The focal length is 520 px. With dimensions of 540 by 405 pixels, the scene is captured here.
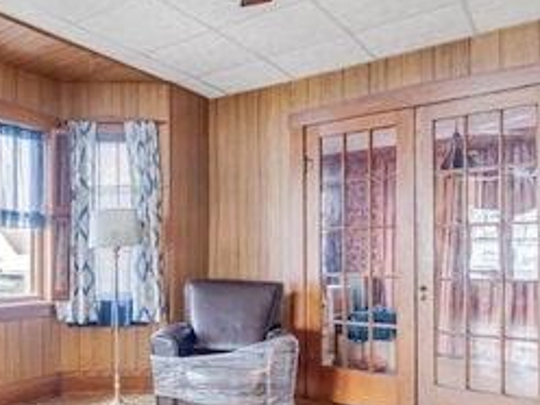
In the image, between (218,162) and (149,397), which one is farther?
(218,162)

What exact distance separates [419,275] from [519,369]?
2.70 ft

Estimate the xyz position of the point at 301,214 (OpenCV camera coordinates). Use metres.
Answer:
(0.19, 0.12, 4.42)

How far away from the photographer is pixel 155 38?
3.46 meters

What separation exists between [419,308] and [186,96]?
257 centimetres

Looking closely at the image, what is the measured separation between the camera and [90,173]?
4.13m

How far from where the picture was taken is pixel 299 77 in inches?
177

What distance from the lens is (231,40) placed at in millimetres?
3620

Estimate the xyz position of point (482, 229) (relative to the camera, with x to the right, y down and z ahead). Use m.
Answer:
(1.33, 0.21, 3.82)

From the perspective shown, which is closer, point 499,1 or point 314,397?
point 499,1

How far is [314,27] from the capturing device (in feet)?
11.5

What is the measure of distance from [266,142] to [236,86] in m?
0.55

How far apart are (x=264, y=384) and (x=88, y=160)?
2.30 m

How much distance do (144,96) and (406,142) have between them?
2095 mm

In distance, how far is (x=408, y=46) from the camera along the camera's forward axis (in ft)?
13.0

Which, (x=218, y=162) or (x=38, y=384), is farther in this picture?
(x=218, y=162)

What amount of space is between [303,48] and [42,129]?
2.11 metres

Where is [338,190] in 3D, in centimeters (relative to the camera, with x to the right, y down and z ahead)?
(47, -7, 437)

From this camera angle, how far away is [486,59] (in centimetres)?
388

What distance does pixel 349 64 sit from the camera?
4243 millimetres

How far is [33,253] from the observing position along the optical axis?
3.93 meters
